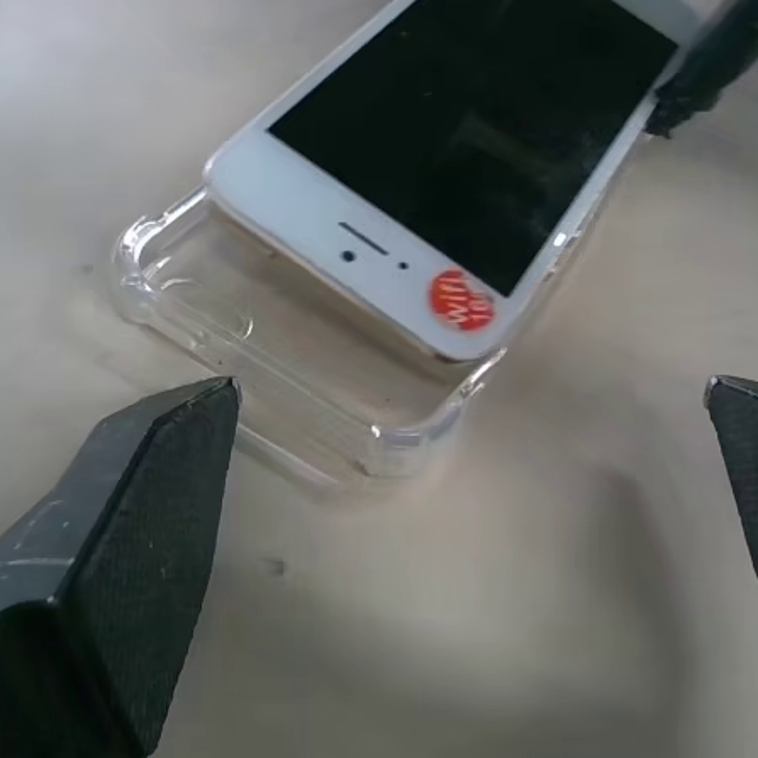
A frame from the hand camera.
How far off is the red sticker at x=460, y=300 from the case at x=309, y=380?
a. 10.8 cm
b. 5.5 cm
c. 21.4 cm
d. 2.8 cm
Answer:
d
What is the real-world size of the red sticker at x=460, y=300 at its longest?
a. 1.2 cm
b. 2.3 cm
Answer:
a
